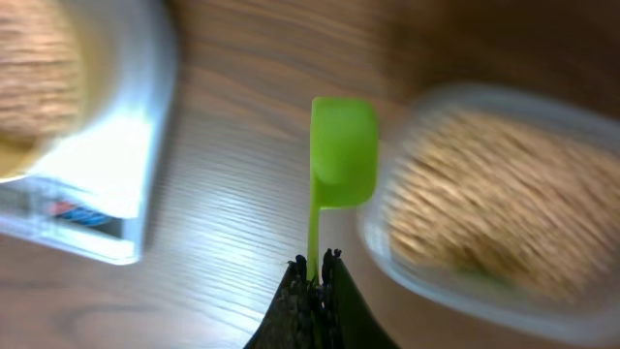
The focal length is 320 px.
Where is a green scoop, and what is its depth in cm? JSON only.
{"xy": [341, 150], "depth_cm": 10.7}
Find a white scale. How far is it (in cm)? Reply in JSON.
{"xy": [107, 194], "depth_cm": 23.1}
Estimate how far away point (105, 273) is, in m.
0.271
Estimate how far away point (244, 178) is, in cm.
24.5
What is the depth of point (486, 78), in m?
0.219
